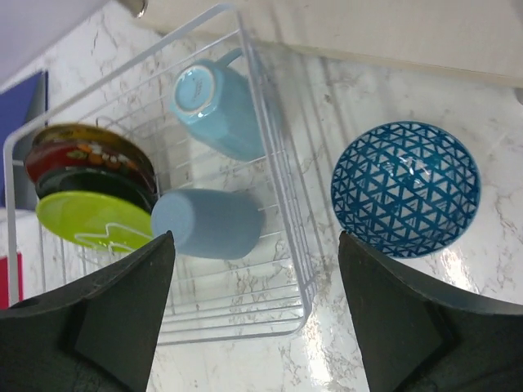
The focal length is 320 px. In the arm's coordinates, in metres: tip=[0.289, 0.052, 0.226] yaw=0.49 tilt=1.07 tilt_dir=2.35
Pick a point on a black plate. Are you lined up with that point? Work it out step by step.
Black plate: at (96, 180)
Where the gripper would land if lowered vertically: (350, 240)
Error right in the picture ≈ -0.259 m
Error up in the picture ≈ 0.069 m
Picture right, in the arm's axes = (cos(yaw), sin(yaw)) = (cos(0.49), sin(0.49)) = (0.882, 0.471)
Picture up, in the arm's axes = (-sin(yaw), cos(yaw)) = (-0.471, 0.882)
Move = error right × picture right + error up × picture up = -0.259 × (0.882, 0.471) + 0.069 × (-0.471, 0.882) = (-0.261, -0.061) m
Target = tip + move = (0.289, 0.052) + (-0.261, -0.061) = (0.028, -0.009) m
Distance to move = √((-0.261)² + (-0.061)²) = 0.268 m
Lined up (within 0.02 m)? 0.268 ≥ 0.02, so no
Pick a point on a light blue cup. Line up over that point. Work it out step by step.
Light blue cup: at (211, 101)
Where the gripper would land if lowered vertically: (350, 240)
Error right in the picture ≈ -0.086 m
Error up in the picture ≈ 0.119 m
Picture right, in the arm's axes = (cos(yaw), sin(yaw)) = (cos(0.49), sin(0.49)) = (0.882, 0.471)
Picture up, in the arm's axes = (-sin(yaw), cos(yaw)) = (-0.471, 0.882)
Move = error right × picture right + error up × picture up = -0.086 × (0.882, 0.471) + 0.119 × (-0.471, 0.882) = (-0.132, 0.064) m
Target = tip + move = (0.289, 0.052) + (-0.132, 0.064) = (0.157, 0.116) m
Distance to move = √((-0.132)² + 0.064²) = 0.147 m
Lined up to begin with (within 0.02 m)? 0.147 ≥ 0.02, so no
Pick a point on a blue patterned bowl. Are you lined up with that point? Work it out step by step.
Blue patterned bowl: at (405, 187)
Where the gripper would land if lowered vertically: (350, 240)
Error right in the picture ≈ 0.058 m
Error up in the picture ≈ 0.051 m
Picture right, in the arm's axes = (cos(yaw), sin(yaw)) = (cos(0.49), sin(0.49)) = (0.882, 0.471)
Picture up, in the arm's axes = (-sin(yaw), cos(yaw)) = (-0.471, 0.882)
Move = error right × picture right + error up × picture up = 0.058 × (0.882, 0.471) + 0.051 × (-0.471, 0.882) = (0.027, 0.072) m
Target = tip + move = (0.289, 0.052) + (0.027, 0.072) = (0.316, 0.124) m
Distance to move = √(0.027² + 0.072²) = 0.077 m
Lined up (within 0.02 m)? 0.077 ≥ 0.02, so no
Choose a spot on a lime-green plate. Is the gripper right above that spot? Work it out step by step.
Lime-green plate: at (96, 220)
Where the gripper would land if lowered vertically: (350, 240)
Error right in the picture ≈ -0.283 m
Error up in the picture ≈ 0.024 m
Picture right, in the arm's axes = (cos(yaw), sin(yaw)) = (cos(0.49), sin(0.49)) = (0.882, 0.471)
Picture up, in the arm's axes = (-sin(yaw), cos(yaw)) = (-0.471, 0.882)
Move = error right × picture right + error up × picture up = -0.283 × (0.882, 0.471) + 0.024 × (-0.471, 0.882) = (-0.261, -0.112) m
Target = tip + move = (0.289, 0.052) + (-0.261, -0.112) = (0.028, -0.060) m
Distance to move = √((-0.261)² + (-0.112)²) = 0.284 m
Lined up (within 0.02 m)? 0.284 ≥ 0.02, so no
